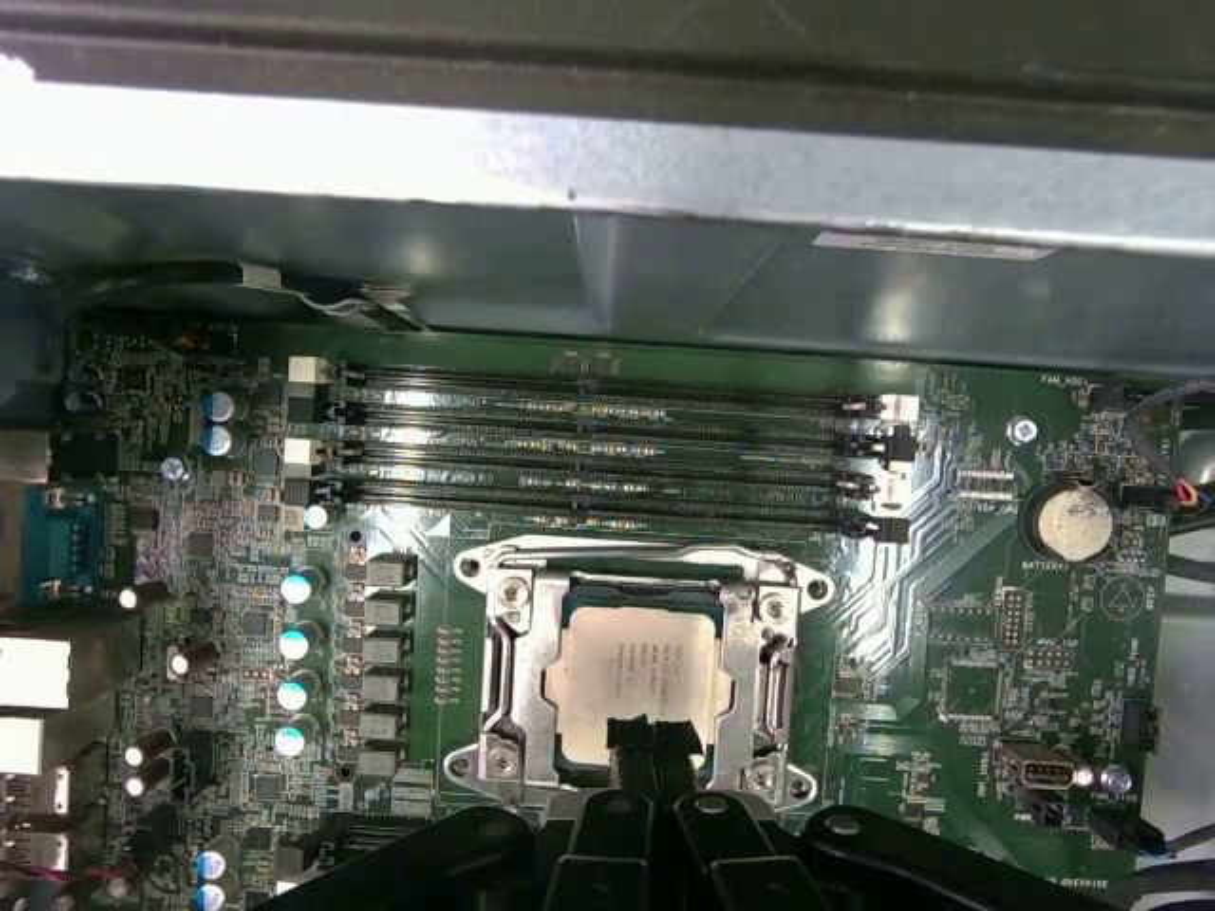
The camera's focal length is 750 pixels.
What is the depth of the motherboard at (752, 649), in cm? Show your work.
Real size: about 31.0 cm
Edge pixels: (19, 604), (1152, 675)
Apparent size = sqrt((1152 - 19)^2 + (675 - 604)^2) = 1135 px
Depth = focal length * real size / apparent size = 750 * 31.0 / 1135 = 20.5 cm
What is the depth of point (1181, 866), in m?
0.183
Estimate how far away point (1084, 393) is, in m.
0.204
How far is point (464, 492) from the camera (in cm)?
20.6
